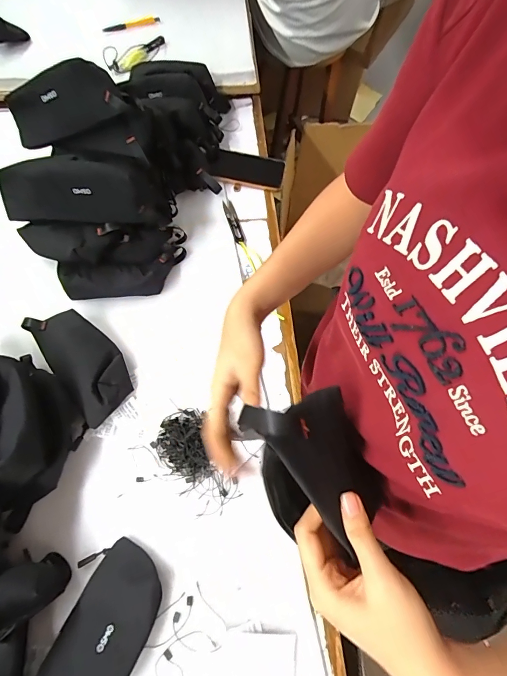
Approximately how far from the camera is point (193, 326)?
0.63 m

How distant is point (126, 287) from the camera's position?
0.60m

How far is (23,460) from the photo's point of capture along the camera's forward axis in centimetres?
45.4

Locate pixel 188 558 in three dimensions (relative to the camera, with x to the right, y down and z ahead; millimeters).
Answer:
(-87, 297, 493)

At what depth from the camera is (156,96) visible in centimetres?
68.0

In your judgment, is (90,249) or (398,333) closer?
(398,333)

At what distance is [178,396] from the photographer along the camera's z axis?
577 mm

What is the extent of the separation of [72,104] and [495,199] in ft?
1.95

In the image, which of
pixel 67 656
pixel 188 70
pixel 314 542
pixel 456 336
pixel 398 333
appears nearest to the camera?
pixel 456 336

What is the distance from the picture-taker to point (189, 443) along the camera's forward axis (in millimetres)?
519

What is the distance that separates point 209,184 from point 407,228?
564 mm

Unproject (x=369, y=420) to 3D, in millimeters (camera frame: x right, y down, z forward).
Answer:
(90, 64, 282)

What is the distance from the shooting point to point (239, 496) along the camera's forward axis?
51.5 centimetres

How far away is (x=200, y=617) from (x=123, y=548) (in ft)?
0.44

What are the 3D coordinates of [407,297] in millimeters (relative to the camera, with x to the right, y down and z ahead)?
(92, -24, 216)

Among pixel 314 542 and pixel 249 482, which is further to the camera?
pixel 249 482

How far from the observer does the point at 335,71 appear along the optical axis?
4.362ft

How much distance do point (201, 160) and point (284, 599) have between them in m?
0.75

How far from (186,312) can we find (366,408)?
1.377ft

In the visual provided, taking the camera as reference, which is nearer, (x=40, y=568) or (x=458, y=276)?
(x=458, y=276)

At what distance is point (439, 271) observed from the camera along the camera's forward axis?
200 millimetres

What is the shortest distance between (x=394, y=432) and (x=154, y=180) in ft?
1.78

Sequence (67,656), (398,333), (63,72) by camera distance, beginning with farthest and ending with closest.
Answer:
(63,72)
(67,656)
(398,333)
